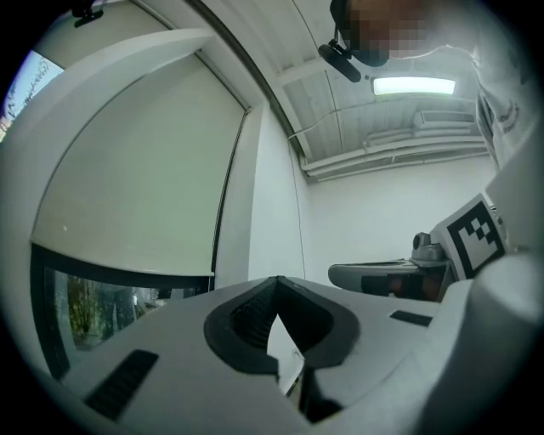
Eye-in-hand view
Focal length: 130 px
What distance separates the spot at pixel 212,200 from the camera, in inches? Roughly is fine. 25
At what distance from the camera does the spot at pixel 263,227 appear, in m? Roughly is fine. 0.64
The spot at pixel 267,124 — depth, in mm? 937
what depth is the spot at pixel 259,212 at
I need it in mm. 638
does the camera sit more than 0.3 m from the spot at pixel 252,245 yep
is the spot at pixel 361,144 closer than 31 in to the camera nope
